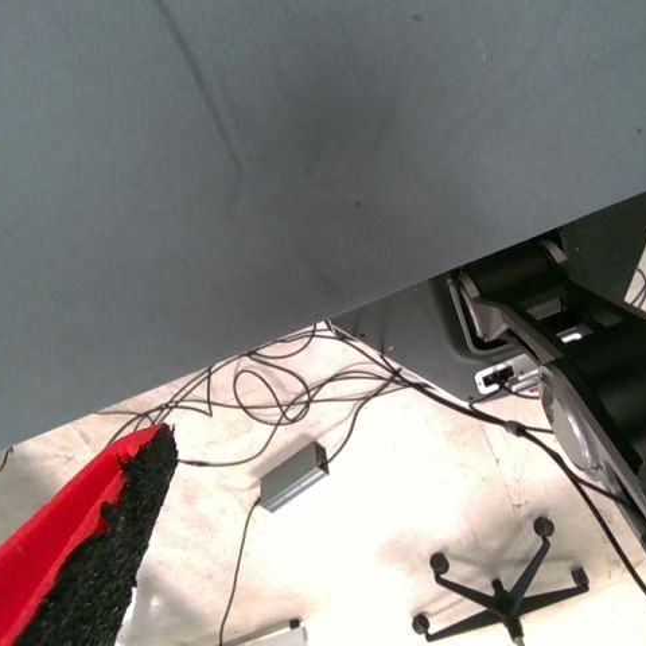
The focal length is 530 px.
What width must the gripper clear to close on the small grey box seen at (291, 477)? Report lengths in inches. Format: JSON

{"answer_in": 3.9}

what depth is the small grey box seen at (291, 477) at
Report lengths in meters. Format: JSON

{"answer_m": 1.447}

